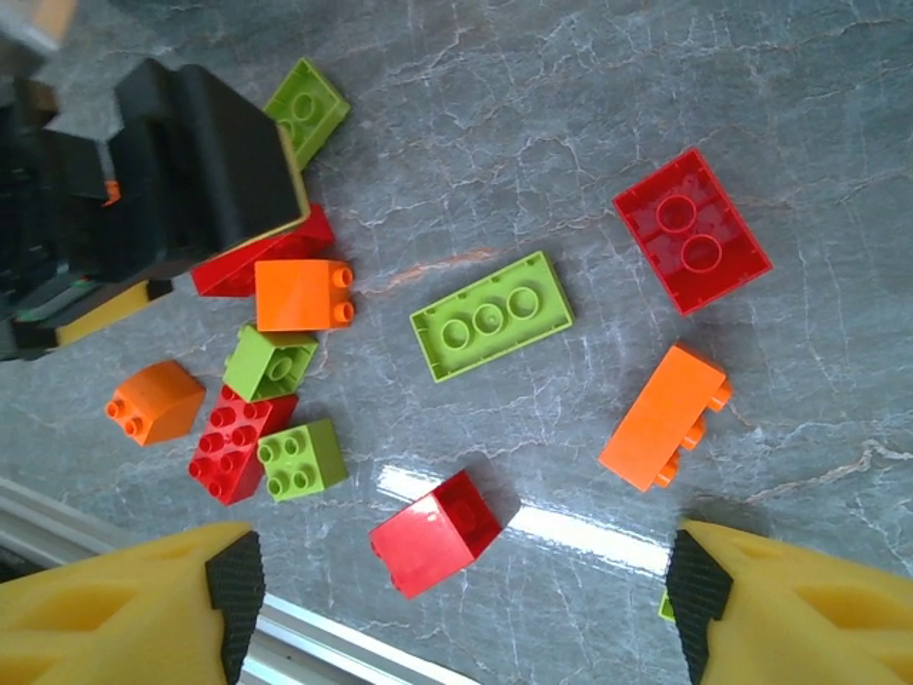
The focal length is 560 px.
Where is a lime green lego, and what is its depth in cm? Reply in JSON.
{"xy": [508, 310], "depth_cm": 22.3}
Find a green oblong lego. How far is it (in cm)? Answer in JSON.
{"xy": [267, 363], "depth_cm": 25.0}
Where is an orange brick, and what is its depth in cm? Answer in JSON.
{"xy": [303, 293], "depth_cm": 24.8}
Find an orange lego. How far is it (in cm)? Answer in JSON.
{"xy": [664, 421], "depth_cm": 18.4}
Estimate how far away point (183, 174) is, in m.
0.165
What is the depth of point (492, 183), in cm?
23.6
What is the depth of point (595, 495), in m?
0.225
